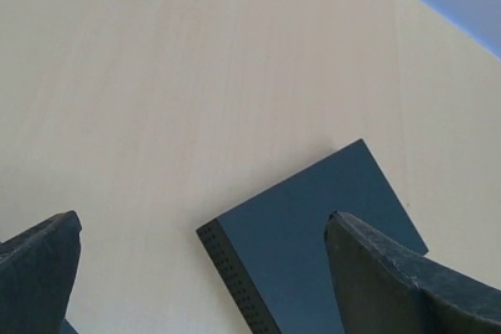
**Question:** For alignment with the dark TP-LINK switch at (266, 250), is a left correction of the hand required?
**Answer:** No.

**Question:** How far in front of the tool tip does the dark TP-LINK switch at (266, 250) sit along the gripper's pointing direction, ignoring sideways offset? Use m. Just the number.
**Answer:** 0.059

